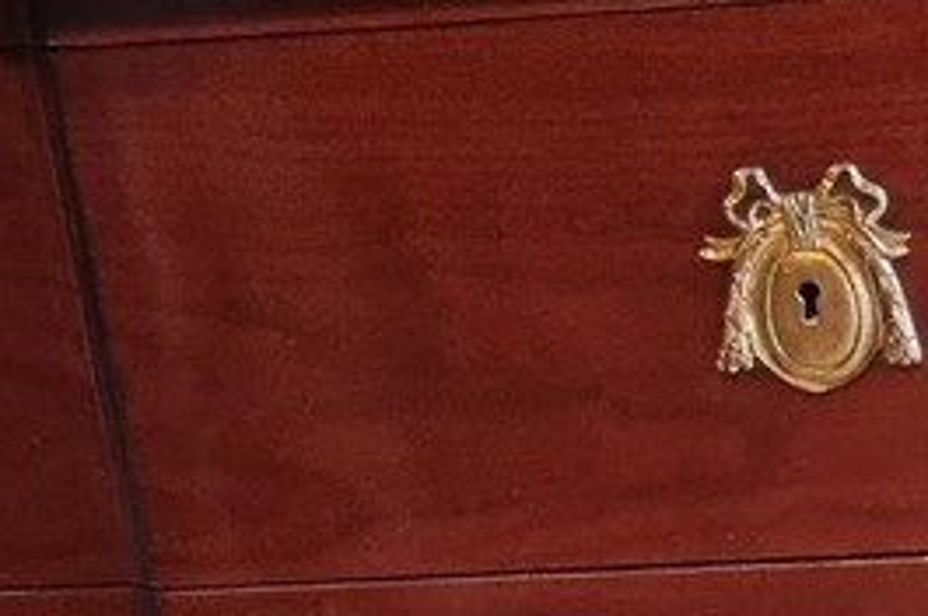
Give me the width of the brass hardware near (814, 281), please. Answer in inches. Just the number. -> 3.3
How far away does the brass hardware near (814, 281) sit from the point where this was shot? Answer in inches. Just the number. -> 71.6
